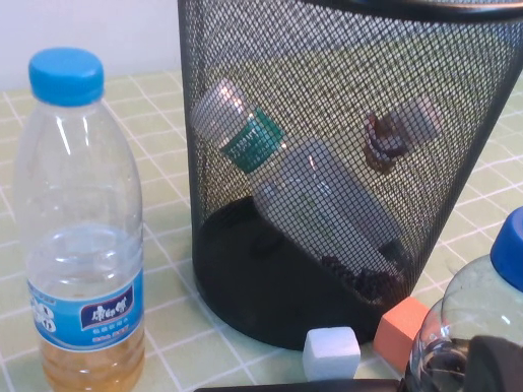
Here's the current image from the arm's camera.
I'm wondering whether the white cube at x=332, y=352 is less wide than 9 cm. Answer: Yes.
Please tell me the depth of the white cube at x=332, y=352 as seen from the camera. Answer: 40.6 cm.
